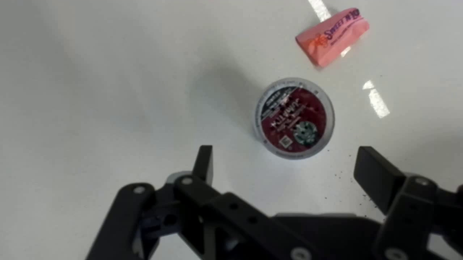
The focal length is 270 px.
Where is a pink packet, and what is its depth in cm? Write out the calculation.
Pixel: (332, 37)
Edges: (323, 21), (345, 49)
Apparent size = √((345 - 323)² + (49 - 21)²) = 36 px
Real size ≈ 2.8 cm
Depth = focal length · real size / apparent size = 270 · 2.8 / 36 = 21.0 cm
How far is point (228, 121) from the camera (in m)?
0.207
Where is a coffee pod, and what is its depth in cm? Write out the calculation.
Pixel: (294, 119)
Edges: (284, 157), (304, 79)
Apparent size = √((304 - 284)² + (157 - 79)²) = 81 px
Real size ≈ 5.0 cm
Depth = focal length · real size / apparent size = 270 · 5.0 / 81 = 16.7 cm
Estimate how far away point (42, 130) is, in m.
0.204
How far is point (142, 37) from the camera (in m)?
0.213
